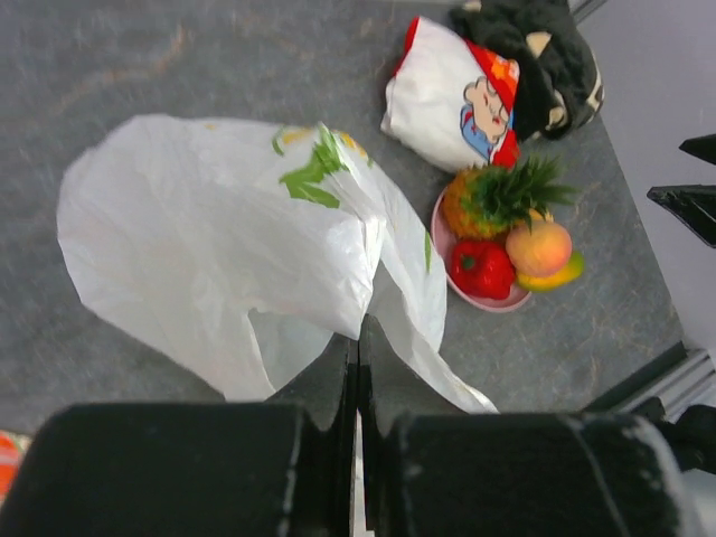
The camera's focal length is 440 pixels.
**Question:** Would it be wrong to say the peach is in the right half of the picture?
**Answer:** no

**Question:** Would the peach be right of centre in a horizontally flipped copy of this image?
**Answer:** no

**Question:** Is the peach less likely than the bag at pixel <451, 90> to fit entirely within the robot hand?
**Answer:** no

